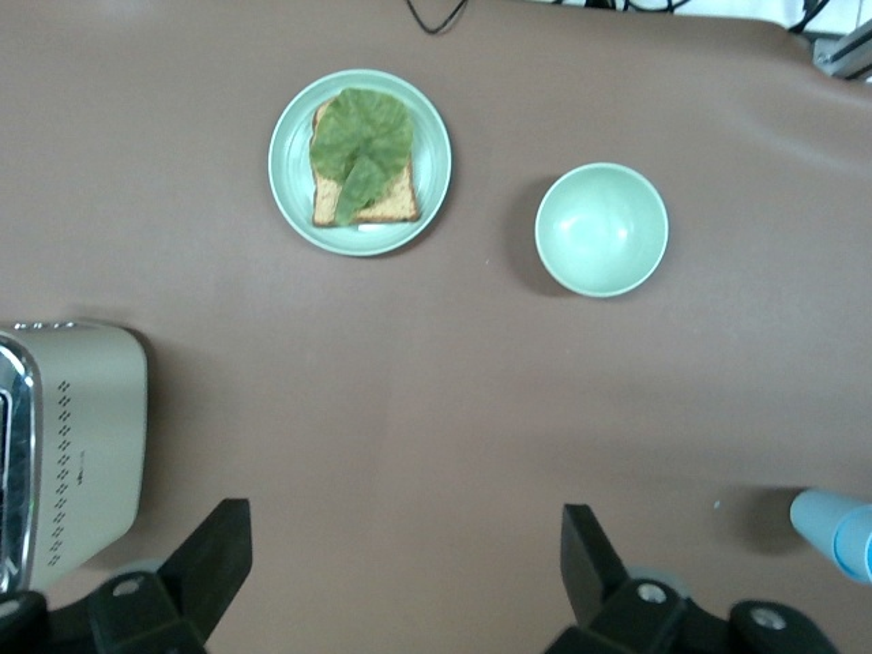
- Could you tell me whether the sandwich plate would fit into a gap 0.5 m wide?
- Yes.
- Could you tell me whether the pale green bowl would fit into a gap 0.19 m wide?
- Yes.
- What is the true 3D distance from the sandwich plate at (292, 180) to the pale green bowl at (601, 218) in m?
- 0.344 m.
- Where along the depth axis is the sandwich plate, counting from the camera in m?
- 0.584 m.
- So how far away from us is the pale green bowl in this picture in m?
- 0.578 m.
